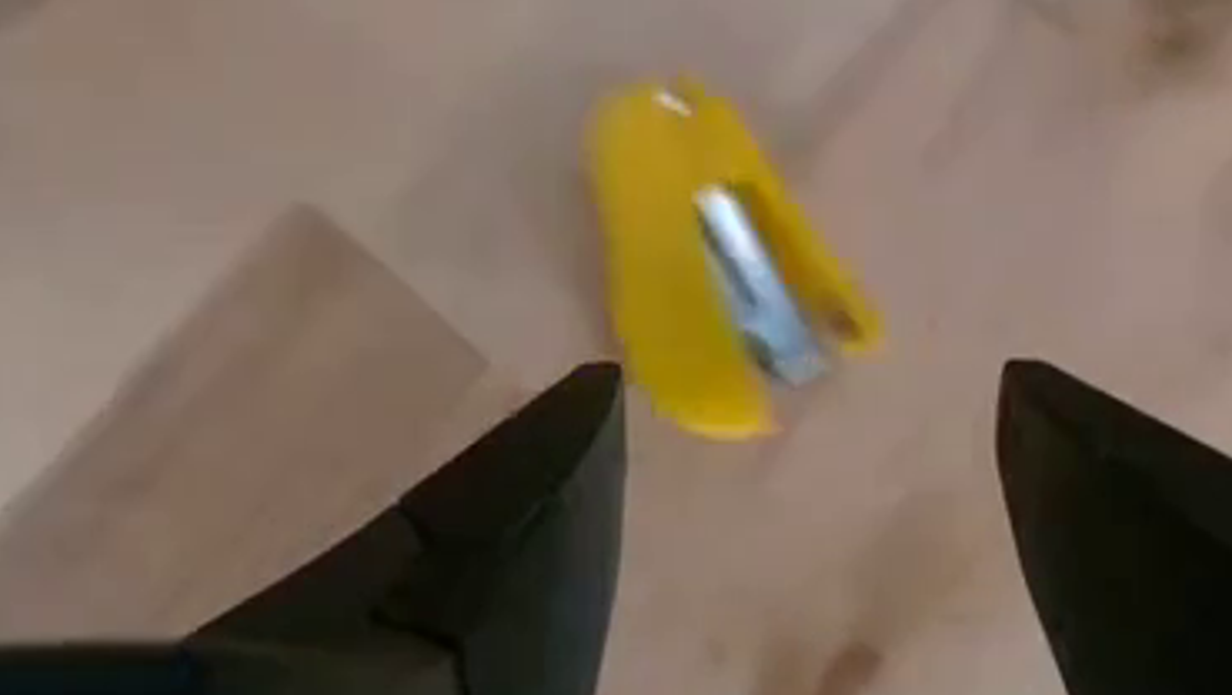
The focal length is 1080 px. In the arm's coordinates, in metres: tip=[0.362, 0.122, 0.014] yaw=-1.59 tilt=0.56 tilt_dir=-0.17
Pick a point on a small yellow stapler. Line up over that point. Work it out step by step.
Small yellow stapler: pixel (712, 305)
Going straight down, the gripper lands at: (795, 405)
Gap right in the picture ≈ -0.012 m
Gap up in the picture ≈ 0.011 m
Picture right, in the arm's axes = (cos(yaw), sin(yaw)) = (cos(-1.59), sin(-1.59)) = (-0.019, -1.000)
Picture up, in the arm's axes = (-sin(yaw), cos(yaw)) = (1.000, -0.019)
Move = gap right × picture right + gap up × picture up = -0.012 × (-0.019, -1.000) + 0.011 × (1.000, -0.019) = (0.011, 0.012) m
Target = tip + move = (0.362, 0.122) + (0.011, 0.012) = (0.373, 0.134) m
Length of the move = √(0.011² + 0.012²) = 0.016 m
Already lined up (within 0.02 m)? 0.016 < 0.02, so yes
